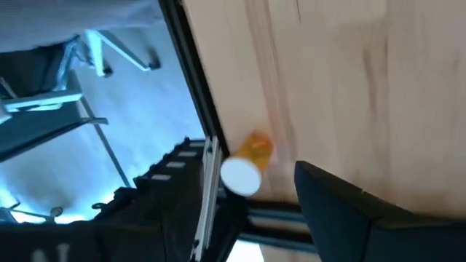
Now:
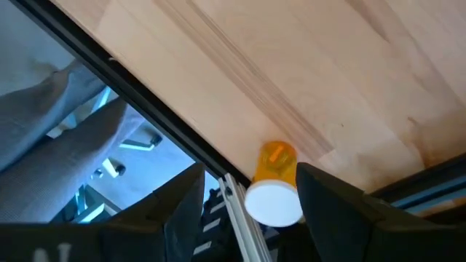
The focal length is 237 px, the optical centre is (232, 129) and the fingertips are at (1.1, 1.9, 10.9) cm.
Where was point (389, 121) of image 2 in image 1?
[343, 162]
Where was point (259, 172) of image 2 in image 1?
[241, 150]
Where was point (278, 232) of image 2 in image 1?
[226, 195]
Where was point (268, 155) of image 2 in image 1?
[252, 142]
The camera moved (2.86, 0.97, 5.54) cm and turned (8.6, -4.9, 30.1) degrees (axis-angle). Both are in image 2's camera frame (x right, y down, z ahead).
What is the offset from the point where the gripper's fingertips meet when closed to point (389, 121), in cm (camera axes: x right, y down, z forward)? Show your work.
In image 1: (343, 162)
Lens distortion: small
Corrected for the turn = (343, 162) rotated by (-8.6, 4.9, -30.1) degrees = (381, 130)
Disparity in y = 130 - 121 = 9 px, too small to triangulate
Depth by eye ≈ 19.3 cm
Right of the camera ≈ 13.0 cm
Down from the camera ≈ -0.7 cm
Offset = (right, down, depth) - fingertips = (13.0, -0.7, 19.3) - (1.1, 1.9, 10.9) = (11.9, -2.6, 8.4) cm
Between the fingers? no
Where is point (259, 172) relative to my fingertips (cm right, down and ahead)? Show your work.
In image 1: (241, 150)
Lens distortion: small
Corrected for the turn = (241, 150) rotated by (-8.6, 4.9, -30.1) degrees = (280, 172)
Disparity in x = 280 - 259 = 21 px
Pixels from centre = 280 - 232 = 48 px
Depth = (focal length · move right - pixels from centre · move ahead) / disparity = (237 · 2.86 - 48 · 5.54) / 21 = (677.82 - 265.92) / 21 = 411.9 / 21 = 19.6 cm
Right of the camera = (x - centre x) · depth / focal length = (259 - 232) · 19.6 / 237 = 2.2 cm
Down from the camera = (y - centre y) · depth / focal length = (172 - 129) · 19.6 / 237 = 3.6 cm
Offset = (right, down, depth) - fingertips = (2.2, 3.6, 19.6) - (1.1, 1.9, 10.9) = (1.1, 1.7, 8.7) cm
Between the fingers? no
